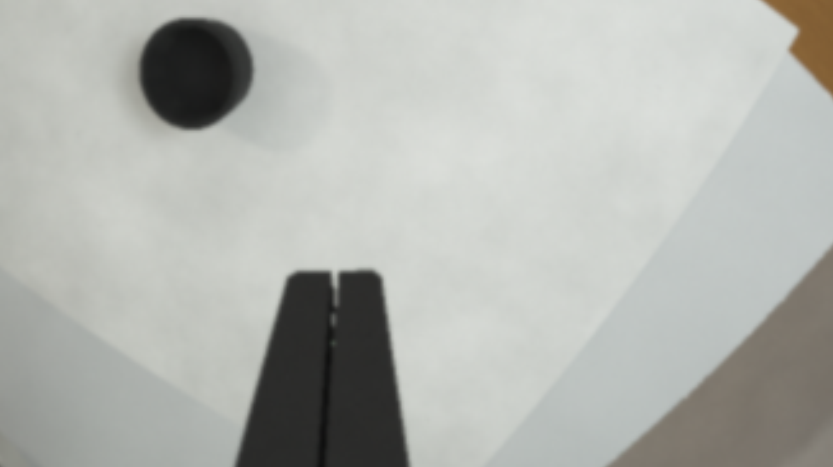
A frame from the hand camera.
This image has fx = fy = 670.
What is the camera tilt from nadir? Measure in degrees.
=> about 22 degrees
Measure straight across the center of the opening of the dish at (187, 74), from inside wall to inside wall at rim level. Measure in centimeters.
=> about 5 cm
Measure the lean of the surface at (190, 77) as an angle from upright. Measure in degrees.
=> about 90 degrees
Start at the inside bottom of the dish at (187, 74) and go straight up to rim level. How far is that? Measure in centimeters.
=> about 2 cm
